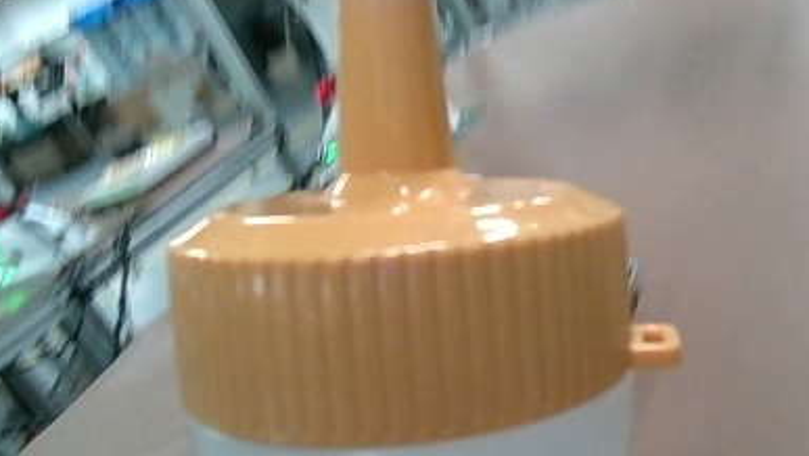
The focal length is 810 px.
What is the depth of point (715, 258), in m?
0.576
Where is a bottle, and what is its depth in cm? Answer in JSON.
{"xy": [410, 346], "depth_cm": 7.5}
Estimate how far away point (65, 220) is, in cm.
170.7
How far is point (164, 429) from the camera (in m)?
0.708
